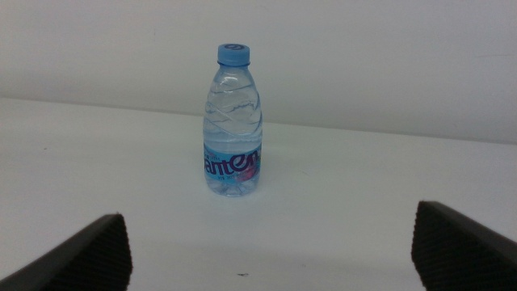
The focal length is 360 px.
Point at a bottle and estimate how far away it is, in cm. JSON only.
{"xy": [232, 122], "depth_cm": 35.9}
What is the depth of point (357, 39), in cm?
56.3
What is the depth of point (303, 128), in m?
0.585
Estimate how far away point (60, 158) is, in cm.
45.9
